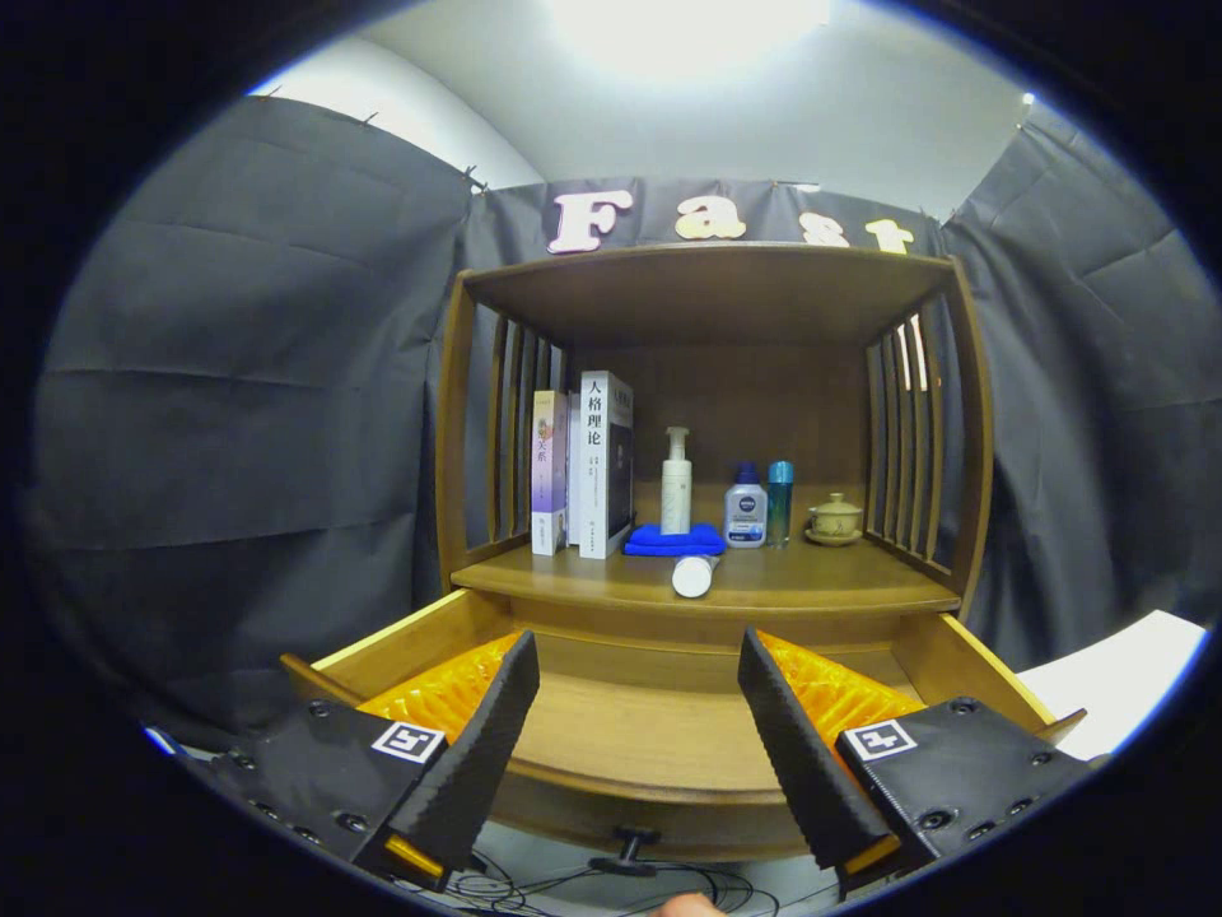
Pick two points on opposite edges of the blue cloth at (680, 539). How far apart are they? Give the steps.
True size ~ 13.2 cm
Edges: (625, 541), (722, 539)
Apparent size = sqrt((722 - 625)**2 + (541 - 539)**2) = 97 px
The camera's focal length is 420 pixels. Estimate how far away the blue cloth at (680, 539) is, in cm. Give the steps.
Distance = focal length * true size / apparent size = 420 * 13.2 / 97 = 57.2 cm
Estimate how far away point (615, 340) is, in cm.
68.1
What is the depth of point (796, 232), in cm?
129.1
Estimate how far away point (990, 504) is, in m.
0.867
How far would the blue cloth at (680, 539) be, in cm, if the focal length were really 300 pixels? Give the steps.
Distance = focal length * true size / apparent size = 300 * 13.2 / 97 = 40.8 cm
